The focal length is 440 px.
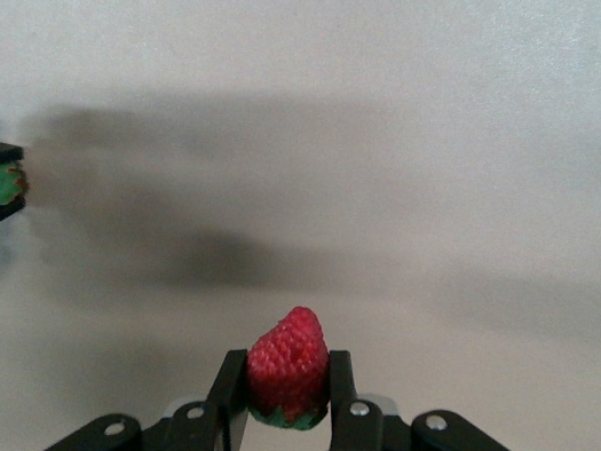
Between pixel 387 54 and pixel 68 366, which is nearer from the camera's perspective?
pixel 387 54

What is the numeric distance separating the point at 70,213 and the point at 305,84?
0.177 meters

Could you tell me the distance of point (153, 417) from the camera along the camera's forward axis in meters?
0.337

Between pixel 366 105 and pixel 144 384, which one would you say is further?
pixel 144 384

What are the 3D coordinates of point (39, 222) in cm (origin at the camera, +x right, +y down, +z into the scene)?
(-17.5, -0.2, 30.2)

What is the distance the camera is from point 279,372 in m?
0.144

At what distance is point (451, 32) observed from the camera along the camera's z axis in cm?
22.4

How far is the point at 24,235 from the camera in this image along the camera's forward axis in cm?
30.7

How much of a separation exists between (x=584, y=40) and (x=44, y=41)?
29.9cm

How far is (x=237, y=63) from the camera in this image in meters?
0.247

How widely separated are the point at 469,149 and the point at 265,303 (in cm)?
15.9

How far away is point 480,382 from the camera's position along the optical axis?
288 millimetres

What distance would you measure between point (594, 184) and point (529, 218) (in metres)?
0.038

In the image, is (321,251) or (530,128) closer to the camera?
(530,128)

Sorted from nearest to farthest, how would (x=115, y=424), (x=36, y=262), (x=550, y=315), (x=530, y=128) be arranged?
1. (x=115, y=424)
2. (x=530, y=128)
3. (x=550, y=315)
4. (x=36, y=262)

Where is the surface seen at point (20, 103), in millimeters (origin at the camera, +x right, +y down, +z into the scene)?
(-173, -76, 277)

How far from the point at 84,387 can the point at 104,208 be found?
0.481 ft

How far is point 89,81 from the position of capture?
0.264m

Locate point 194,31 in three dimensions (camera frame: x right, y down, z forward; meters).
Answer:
(-0.059, -0.108, 0.246)

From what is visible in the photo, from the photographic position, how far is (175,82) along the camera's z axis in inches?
10.10

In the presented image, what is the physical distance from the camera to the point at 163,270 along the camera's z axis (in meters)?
0.299

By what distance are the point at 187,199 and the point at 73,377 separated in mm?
175

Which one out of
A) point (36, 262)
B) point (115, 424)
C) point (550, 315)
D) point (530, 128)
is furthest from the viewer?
point (36, 262)
